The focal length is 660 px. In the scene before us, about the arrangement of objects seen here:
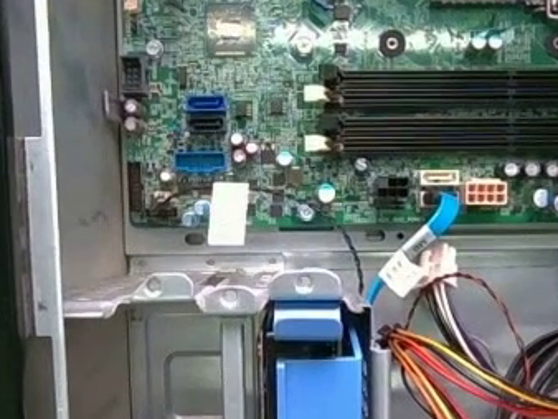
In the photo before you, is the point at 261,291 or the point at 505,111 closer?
the point at 261,291

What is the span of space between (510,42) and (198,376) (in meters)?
0.21

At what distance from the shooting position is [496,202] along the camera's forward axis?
28.7 cm

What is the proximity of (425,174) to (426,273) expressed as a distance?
0.04 meters

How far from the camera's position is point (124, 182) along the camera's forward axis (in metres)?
0.30

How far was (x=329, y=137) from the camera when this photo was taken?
0.29 m

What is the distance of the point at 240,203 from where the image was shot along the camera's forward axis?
0.790 feet

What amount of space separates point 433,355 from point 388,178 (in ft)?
0.26

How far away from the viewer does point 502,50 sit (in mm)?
299

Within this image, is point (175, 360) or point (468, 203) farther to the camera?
point (175, 360)

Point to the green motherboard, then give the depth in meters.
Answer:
[392,51], 0.299 meters

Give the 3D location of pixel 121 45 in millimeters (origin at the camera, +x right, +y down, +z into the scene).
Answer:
(-69, -71, 301)

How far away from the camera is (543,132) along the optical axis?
293 millimetres

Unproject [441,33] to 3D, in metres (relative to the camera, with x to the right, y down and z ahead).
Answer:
(0.073, -0.078, 0.300)

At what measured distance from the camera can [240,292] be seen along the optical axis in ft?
0.51

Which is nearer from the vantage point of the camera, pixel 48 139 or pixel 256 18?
pixel 48 139

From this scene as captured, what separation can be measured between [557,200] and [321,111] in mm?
113

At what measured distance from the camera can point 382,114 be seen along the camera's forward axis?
29.7cm
